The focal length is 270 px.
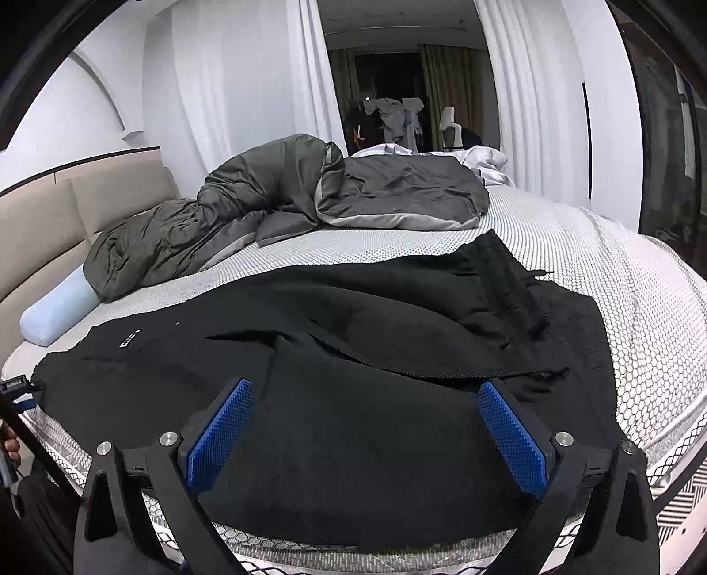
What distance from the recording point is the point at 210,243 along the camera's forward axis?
767 mm

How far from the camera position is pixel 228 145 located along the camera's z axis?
177.1cm

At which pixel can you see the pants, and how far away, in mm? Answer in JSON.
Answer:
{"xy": [354, 363], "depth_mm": 221}

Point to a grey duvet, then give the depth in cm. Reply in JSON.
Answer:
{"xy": [287, 195], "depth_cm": 85.5}

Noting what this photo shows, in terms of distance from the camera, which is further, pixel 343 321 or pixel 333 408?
pixel 343 321

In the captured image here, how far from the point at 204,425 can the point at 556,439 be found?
11.8 cm

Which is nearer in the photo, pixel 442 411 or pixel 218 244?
pixel 442 411

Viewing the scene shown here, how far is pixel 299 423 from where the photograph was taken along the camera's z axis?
177mm

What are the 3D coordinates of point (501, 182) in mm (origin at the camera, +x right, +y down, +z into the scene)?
(747, -628, 1176)

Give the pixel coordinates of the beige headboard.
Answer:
(66, 212)

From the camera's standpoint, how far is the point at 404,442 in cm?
15.1

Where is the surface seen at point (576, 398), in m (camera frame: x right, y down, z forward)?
(0.164, 0.073, 0.145)

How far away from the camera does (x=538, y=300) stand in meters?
0.224

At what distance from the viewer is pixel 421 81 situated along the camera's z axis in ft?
10.956

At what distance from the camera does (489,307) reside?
0.267m

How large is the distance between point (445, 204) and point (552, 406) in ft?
2.130

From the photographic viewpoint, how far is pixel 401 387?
19.0 centimetres

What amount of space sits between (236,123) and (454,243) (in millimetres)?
2125

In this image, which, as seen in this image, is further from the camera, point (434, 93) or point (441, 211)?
point (434, 93)

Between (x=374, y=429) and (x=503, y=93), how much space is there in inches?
95.85
